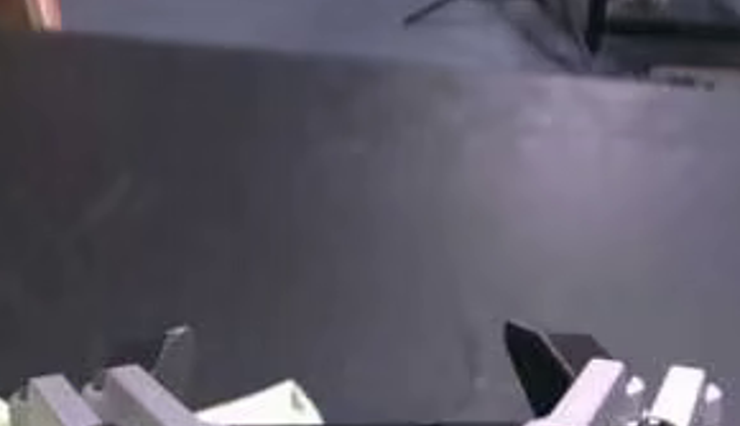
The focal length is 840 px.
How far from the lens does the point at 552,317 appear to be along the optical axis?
0.366 meters

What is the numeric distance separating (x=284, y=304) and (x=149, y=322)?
0.058 metres

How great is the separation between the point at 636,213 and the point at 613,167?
40 mm

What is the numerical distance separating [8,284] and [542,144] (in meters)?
0.284

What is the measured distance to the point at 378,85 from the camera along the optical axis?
1.693 feet

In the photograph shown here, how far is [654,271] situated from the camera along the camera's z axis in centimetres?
39.0

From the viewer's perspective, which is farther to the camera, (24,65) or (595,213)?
(24,65)

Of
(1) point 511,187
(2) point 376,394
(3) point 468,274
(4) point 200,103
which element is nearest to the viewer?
(2) point 376,394

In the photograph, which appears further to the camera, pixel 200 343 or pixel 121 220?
pixel 121 220

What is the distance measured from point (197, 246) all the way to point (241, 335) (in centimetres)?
6.2

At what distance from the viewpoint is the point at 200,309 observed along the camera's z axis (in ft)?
1.186

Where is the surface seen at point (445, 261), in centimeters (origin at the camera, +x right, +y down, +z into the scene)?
(3.4, 2.2, 39.2)

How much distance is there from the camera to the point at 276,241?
1.312 feet

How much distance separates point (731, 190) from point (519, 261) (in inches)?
5.10

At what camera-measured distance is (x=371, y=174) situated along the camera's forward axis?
0.443 meters

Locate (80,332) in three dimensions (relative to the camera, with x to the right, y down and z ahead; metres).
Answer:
(-0.122, 0.050, 0.350)

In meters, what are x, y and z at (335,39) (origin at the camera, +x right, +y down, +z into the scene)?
(-0.100, -0.489, 2.340)

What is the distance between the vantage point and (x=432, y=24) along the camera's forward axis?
2.429 meters

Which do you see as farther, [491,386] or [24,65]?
[24,65]

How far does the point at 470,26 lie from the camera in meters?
2.412

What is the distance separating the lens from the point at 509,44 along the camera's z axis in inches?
91.25

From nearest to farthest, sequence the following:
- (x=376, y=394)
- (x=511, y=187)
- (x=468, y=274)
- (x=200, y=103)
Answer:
(x=376, y=394) < (x=468, y=274) < (x=511, y=187) < (x=200, y=103)

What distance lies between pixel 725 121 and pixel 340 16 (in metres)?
2.067
